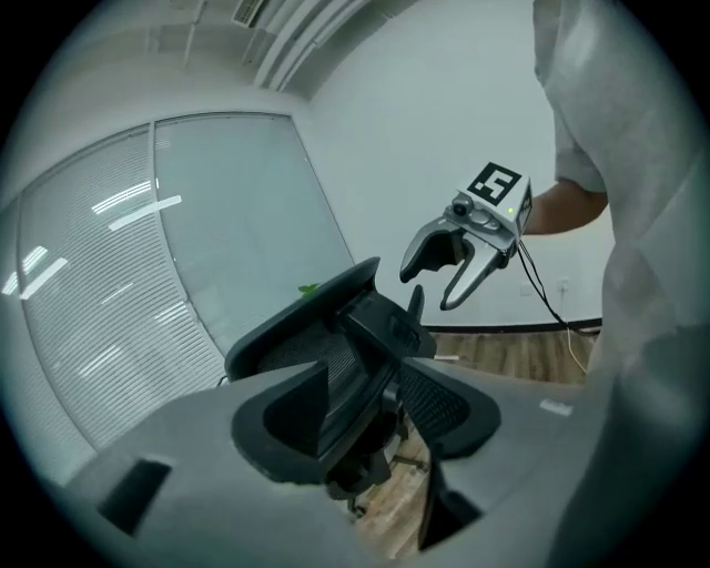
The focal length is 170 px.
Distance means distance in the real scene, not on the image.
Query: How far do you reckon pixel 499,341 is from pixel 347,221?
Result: Somewhere around 5.6 feet.
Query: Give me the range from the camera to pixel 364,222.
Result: 4.5 feet.
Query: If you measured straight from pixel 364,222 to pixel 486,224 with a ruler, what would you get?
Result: ~4.2 feet
